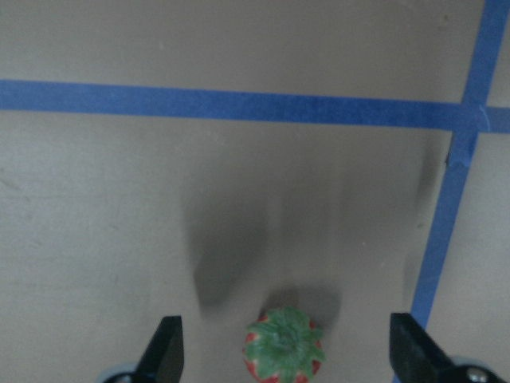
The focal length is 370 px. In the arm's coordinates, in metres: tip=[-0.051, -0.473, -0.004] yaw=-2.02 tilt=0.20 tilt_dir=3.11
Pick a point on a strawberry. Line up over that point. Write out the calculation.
Strawberry: at (282, 351)
Where the gripper would land: (284, 326)
Gap right in the picture ~ -0.004 m
Gap up in the picture ~ 0.002 m
Picture right, in the arm's axes = (cos(yaw), sin(yaw)) = (cos(-2.02), sin(-2.02)) = (-0.434, -0.901)
Picture up, in the arm's axes = (-sin(yaw), cos(yaw)) = (0.901, -0.434)
Move = gap right * picture right + gap up * picture up = -0.004 * (-0.434, -0.901) + 0.002 * (0.901, -0.434) = (0.004, 0.003) m
New position = tip + move = (-0.051, -0.473) + (0.004, 0.003) = (-0.047, -0.470) m
Distance to move = sqrt(0.004**2 + 0.003**2) = 0.005 m
Lined up before moving (within 0.02 m)? 0.005 < 0.02, so yes
